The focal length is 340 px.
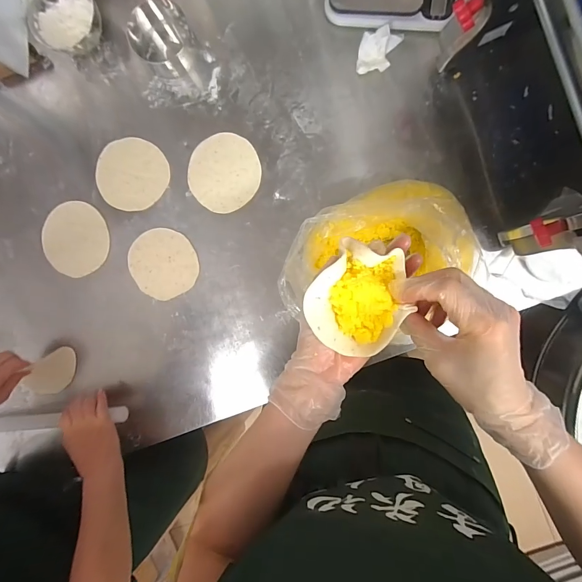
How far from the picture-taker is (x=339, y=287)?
0.30m

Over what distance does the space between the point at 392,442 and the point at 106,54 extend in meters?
0.77

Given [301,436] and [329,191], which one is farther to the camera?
[329,191]

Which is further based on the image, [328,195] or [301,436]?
[328,195]

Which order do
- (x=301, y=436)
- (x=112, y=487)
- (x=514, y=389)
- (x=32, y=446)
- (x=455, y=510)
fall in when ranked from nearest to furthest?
(x=514, y=389)
(x=455, y=510)
(x=301, y=436)
(x=112, y=487)
(x=32, y=446)

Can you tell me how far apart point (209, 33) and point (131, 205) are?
0.31m

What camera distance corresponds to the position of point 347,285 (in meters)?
0.30

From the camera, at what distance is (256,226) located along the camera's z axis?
57.3 cm

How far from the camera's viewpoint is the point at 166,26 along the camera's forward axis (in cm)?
55.0

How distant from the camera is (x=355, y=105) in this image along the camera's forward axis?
1.764ft

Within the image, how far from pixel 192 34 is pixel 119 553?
78.1cm

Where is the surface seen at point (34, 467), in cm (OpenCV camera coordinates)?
(-48.5, 33.4, 63.7)

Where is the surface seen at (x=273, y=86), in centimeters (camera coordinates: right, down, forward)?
(-2.8, -33.3, 54.8)

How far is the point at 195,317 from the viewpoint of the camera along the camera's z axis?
59.4 cm

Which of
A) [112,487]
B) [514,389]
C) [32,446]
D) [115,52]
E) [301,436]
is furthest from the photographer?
[32,446]

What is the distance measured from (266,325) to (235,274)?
0.10 metres

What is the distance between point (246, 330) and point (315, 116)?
0.37 m

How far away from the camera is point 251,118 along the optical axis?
0.56 meters

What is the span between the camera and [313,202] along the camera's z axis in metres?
0.56

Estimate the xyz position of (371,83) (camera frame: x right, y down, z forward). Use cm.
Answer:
(12.8, -32.8, 53.2)

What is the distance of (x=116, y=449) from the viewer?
55.6cm

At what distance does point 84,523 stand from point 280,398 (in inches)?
15.31
